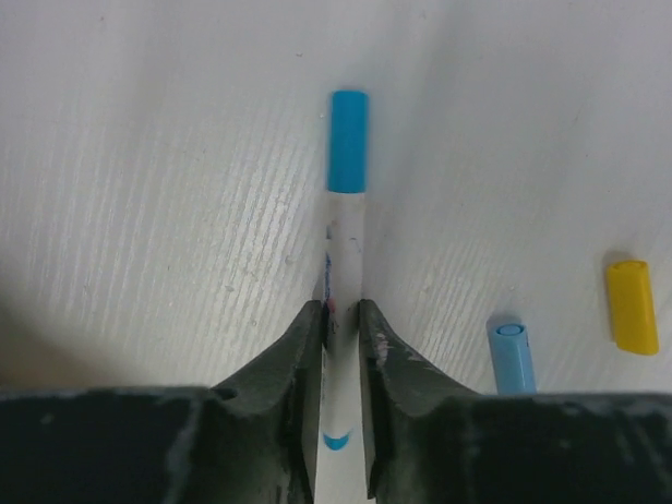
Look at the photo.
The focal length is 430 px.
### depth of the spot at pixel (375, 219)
0.14 m

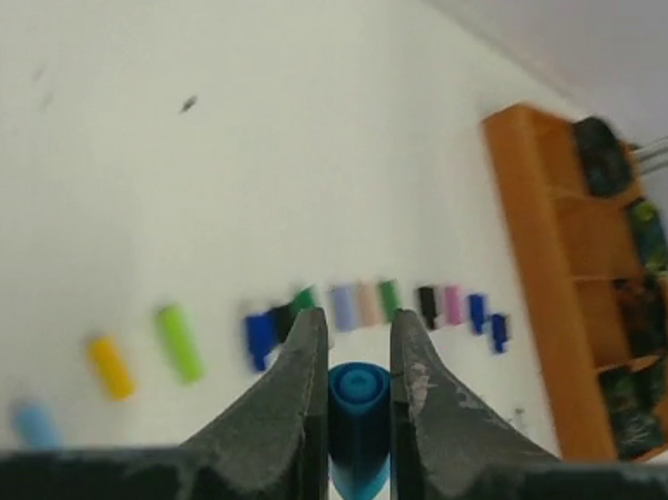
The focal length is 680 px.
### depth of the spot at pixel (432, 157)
0.58 m

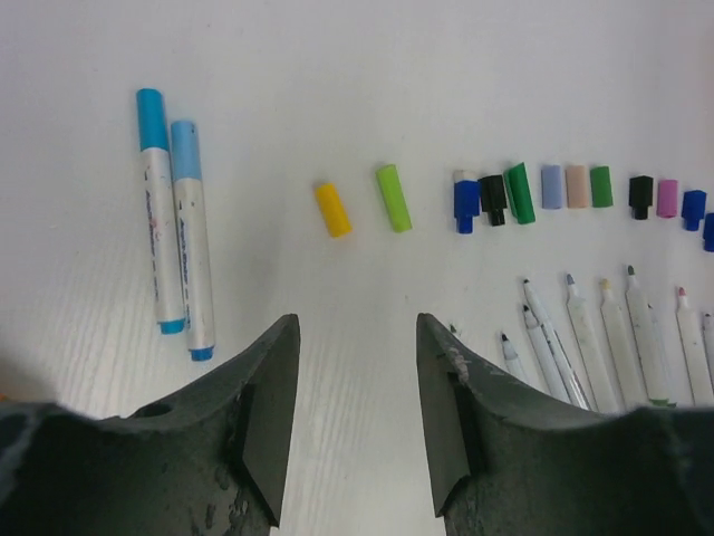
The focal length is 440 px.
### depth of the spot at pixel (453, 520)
0.09 m

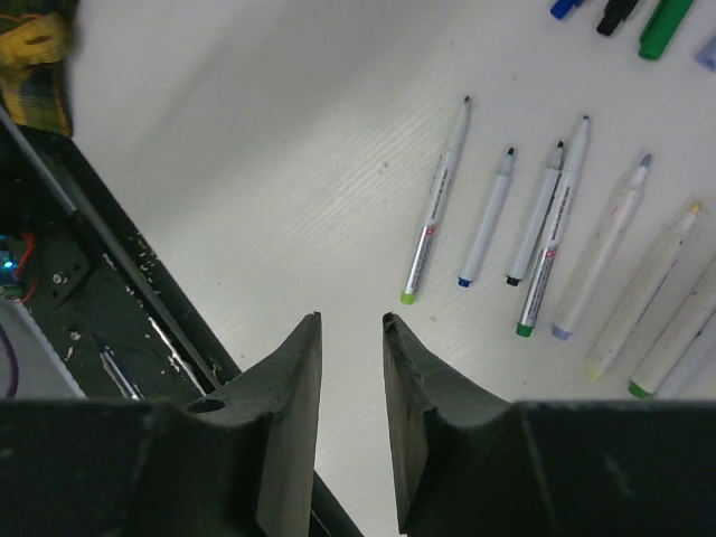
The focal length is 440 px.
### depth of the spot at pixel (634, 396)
0.25 m

